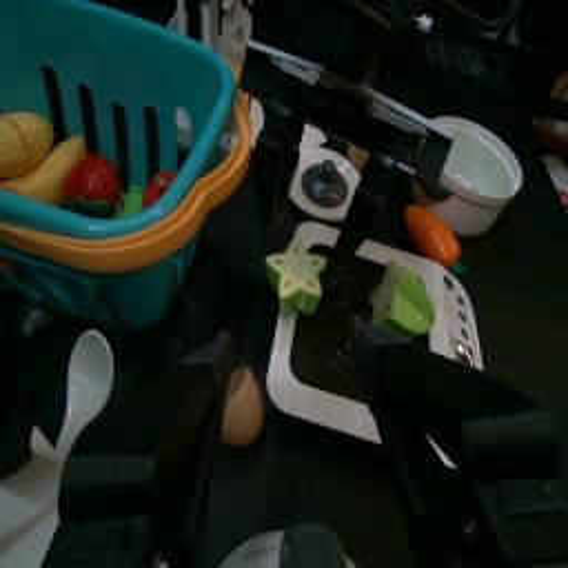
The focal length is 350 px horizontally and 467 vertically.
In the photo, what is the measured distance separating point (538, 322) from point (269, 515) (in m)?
0.339

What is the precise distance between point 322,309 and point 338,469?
9.9 centimetres

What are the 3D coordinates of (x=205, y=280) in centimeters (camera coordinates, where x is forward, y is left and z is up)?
(34.3, 7.9, 0.4)

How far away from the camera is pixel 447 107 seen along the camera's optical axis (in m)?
0.593

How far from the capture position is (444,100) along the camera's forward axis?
603 mm

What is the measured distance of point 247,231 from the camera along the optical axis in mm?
381

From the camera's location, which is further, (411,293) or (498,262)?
(498,262)

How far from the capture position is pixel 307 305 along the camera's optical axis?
287mm

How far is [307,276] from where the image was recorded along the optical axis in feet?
0.944

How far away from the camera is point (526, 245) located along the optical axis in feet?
1.470

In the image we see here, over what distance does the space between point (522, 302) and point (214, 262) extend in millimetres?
350

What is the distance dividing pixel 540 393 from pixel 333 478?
23.1 cm

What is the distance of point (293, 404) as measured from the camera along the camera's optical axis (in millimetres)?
260

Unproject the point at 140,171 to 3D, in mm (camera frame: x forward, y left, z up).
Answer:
(369, 154, 92)

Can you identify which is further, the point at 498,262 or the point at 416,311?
the point at 498,262

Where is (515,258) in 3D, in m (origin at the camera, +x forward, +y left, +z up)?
(0.432, -0.289, 0.026)

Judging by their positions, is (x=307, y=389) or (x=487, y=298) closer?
(x=307, y=389)

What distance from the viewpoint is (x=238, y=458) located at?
0.264 meters

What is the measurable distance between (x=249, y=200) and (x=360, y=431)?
236 millimetres

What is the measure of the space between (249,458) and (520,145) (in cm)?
58.1

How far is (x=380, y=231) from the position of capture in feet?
1.373
